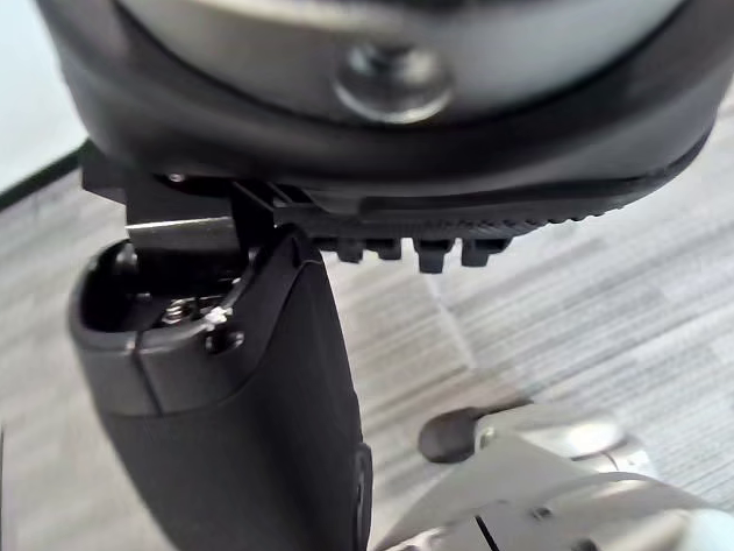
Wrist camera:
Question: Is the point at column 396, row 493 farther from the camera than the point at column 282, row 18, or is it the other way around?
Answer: the point at column 396, row 493

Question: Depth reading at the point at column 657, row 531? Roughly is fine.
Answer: 17 centimeters

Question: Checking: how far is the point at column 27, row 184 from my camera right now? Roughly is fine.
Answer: 91 centimeters

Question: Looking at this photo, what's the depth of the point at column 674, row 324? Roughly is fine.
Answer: 51 centimeters

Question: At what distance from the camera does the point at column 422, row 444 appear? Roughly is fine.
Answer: 54 centimeters

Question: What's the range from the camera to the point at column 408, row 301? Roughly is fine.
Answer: 61 centimeters

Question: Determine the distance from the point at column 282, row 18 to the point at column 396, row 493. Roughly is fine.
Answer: 61 centimeters

